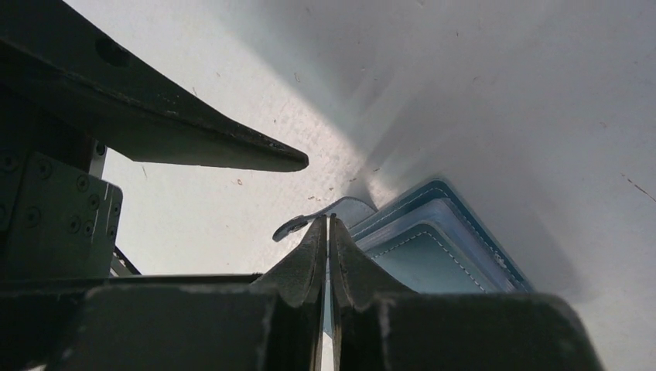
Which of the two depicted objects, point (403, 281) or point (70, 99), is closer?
point (70, 99)

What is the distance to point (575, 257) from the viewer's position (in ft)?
0.422

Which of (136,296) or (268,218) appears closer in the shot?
(136,296)

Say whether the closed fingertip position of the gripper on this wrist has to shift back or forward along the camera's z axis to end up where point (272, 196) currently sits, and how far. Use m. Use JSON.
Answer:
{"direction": "forward", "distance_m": 0.057}

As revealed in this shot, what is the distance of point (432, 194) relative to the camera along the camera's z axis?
0.144 metres

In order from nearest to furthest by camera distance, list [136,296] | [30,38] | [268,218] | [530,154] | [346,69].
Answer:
1. [136,296]
2. [30,38]
3. [530,154]
4. [346,69]
5. [268,218]

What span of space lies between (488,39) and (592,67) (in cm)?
3.2

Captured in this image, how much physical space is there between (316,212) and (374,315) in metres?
0.158

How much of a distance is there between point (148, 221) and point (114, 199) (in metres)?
0.200

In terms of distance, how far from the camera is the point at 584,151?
0.113 m

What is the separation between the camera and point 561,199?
123mm

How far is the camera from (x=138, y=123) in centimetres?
10.2

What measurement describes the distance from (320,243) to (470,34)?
0.293 feet

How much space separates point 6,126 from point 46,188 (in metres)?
0.021

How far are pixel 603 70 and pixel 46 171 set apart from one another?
173 millimetres

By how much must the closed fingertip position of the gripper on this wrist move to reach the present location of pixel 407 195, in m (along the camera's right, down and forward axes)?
(0.037, -0.012, 0.007)

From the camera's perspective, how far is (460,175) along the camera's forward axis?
0.456 ft

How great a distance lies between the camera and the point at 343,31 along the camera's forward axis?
5.49 inches

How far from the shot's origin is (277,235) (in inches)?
8.65

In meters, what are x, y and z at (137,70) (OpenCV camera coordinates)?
(-0.057, -0.034, 0.098)

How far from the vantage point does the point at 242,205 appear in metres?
0.227

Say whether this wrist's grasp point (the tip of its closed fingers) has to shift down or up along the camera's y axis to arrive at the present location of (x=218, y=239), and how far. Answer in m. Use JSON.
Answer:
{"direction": "down", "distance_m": 0.026}

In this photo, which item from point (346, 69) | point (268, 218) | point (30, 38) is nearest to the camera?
point (30, 38)

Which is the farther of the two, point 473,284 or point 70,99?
point 473,284

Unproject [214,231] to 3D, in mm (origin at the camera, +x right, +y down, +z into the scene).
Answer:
(-91, 36, 260)

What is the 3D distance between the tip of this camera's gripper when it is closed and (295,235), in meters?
0.067

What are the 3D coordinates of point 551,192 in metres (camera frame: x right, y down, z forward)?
(0.082, 0.002, 0.123)
